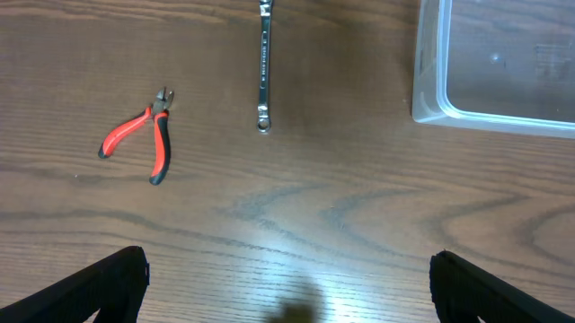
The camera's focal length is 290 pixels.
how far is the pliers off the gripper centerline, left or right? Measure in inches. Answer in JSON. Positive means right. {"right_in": -6.1}
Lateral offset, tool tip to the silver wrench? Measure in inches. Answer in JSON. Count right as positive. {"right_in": -1.1}
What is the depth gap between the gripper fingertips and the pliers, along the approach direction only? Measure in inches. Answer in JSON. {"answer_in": 10.1}
